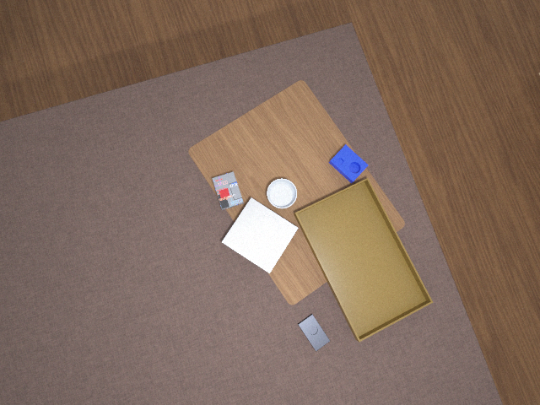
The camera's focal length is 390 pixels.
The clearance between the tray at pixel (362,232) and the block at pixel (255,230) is 0.6 centimeters.
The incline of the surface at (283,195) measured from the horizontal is 0°.
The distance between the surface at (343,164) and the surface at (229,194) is 23.9 centimeters.
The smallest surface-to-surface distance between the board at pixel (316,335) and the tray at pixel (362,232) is 4.6 centimeters.
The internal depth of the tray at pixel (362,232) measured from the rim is 2.0 centimeters.
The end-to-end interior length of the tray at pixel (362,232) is 26.7 centimeters.
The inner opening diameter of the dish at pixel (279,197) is 5.7 centimeters.
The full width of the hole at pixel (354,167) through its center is 2.4 centimeters.
